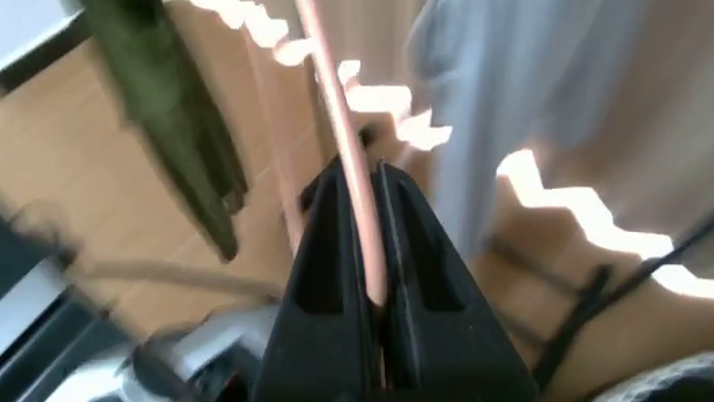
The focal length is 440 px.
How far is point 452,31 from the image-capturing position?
352mm

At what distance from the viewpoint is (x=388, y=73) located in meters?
1.11

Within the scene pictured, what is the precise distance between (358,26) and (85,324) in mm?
852

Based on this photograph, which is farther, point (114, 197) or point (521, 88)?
point (114, 197)

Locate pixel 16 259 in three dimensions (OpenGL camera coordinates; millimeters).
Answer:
(-358, -62, -442)

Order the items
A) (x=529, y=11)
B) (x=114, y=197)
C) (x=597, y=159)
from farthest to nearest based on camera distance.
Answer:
(x=114, y=197) → (x=597, y=159) → (x=529, y=11)

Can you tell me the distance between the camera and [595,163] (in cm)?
95.9

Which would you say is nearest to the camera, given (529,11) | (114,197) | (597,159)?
(529,11)

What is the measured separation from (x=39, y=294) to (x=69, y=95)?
4.890 ft

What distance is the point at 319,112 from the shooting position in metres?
1.32

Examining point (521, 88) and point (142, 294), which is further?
point (142, 294)

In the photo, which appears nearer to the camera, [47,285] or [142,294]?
[47,285]

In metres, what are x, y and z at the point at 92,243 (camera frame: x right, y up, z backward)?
(-0.799, -0.129, -1.285)

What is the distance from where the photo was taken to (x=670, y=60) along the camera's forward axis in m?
0.70

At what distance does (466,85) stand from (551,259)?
0.81m

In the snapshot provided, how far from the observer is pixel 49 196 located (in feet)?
4.55

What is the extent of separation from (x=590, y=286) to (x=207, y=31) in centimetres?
144.0

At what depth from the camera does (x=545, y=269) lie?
106.5 cm

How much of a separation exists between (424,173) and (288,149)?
1.297 feet

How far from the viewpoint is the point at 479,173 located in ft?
1.72

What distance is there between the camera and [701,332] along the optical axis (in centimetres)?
97.9

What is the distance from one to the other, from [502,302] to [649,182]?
0.40m

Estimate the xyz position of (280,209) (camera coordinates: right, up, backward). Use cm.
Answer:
(-21.7, -2.6, -123.5)
